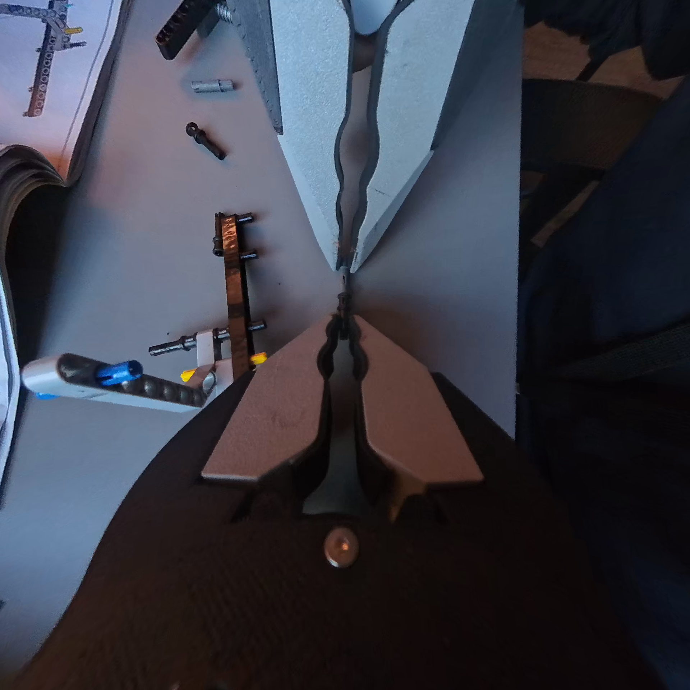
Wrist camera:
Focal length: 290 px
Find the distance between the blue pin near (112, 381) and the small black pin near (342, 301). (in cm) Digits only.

10.0

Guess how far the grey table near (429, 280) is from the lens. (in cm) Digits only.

16.2

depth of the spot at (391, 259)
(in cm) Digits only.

16.3

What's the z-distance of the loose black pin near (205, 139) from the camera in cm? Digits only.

16.2

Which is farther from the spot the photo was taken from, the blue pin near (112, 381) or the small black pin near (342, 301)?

small black pin

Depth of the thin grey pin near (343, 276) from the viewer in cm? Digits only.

15.8

